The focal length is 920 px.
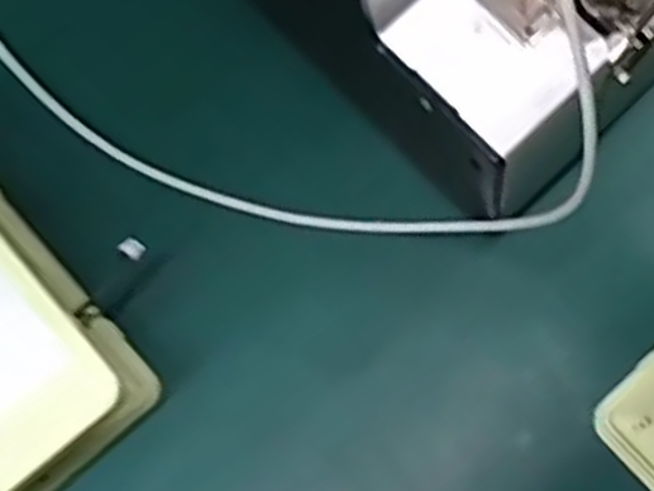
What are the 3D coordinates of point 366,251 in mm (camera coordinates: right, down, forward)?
(16, 3, 346)

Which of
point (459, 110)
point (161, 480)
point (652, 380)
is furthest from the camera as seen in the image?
point (161, 480)

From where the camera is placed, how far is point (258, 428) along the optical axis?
0.338 m

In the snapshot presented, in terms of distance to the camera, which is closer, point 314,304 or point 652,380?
point 652,380

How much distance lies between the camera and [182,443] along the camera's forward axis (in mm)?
340

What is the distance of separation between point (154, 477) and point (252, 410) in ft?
0.138

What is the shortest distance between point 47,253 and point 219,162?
0.071 m

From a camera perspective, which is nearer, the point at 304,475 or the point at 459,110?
the point at 459,110

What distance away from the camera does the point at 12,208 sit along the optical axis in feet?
1.226

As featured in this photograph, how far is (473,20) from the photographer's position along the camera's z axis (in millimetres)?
280

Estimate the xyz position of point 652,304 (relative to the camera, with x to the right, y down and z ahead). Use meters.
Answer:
(0.123, 0.022, 0.333)

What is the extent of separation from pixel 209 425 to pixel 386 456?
6.5cm

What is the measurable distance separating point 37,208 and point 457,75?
177 mm

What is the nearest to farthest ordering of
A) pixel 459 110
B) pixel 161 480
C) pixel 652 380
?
1. pixel 459 110
2. pixel 652 380
3. pixel 161 480

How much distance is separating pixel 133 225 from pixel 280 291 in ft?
0.198

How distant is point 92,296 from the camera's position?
35.7 centimetres

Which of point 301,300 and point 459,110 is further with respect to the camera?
point 301,300

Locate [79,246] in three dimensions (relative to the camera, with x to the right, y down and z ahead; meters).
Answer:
(-0.089, 0.002, 0.365)

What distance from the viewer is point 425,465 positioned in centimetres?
32.7

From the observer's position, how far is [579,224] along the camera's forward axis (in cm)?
34.1

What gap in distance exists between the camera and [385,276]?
13.49 inches

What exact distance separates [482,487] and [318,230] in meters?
0.113

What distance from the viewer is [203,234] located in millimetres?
359
